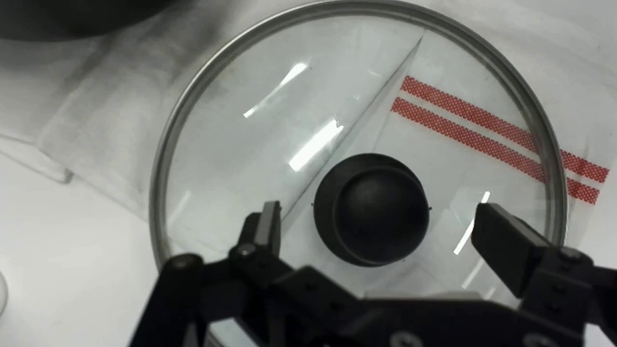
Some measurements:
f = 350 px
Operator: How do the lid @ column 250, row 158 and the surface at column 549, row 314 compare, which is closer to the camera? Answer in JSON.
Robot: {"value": "surface at column 549, row 314"}
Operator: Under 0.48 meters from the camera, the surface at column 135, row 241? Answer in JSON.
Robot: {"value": true}
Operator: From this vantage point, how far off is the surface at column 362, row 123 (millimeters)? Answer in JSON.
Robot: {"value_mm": 224}
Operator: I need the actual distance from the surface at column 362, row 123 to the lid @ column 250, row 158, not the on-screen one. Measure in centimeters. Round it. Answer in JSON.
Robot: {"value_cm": 7}
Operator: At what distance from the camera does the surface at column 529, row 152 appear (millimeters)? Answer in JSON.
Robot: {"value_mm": 227}
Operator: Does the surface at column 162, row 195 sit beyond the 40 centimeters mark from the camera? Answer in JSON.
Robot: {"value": false}
